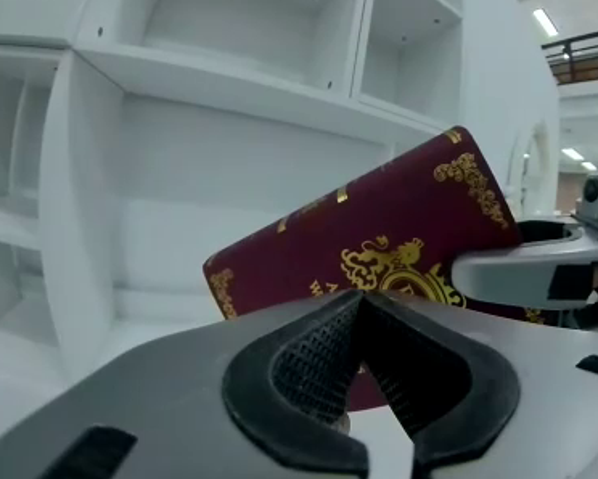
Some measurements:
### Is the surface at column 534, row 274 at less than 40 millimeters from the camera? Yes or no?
No.

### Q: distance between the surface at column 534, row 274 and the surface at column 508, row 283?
14 millimeters.

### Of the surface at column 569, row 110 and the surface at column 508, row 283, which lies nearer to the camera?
The surface at column 508, row 283.

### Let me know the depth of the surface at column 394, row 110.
349 millimeters.

